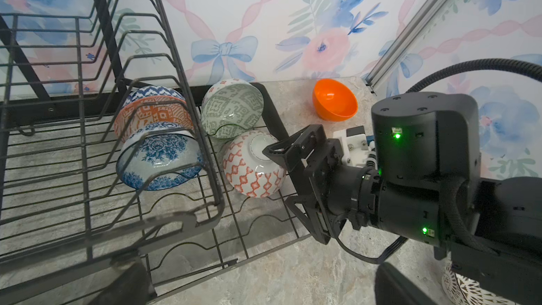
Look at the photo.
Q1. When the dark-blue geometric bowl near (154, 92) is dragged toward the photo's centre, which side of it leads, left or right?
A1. Right.

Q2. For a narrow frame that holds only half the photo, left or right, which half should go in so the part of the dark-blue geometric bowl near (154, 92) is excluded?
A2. Right.

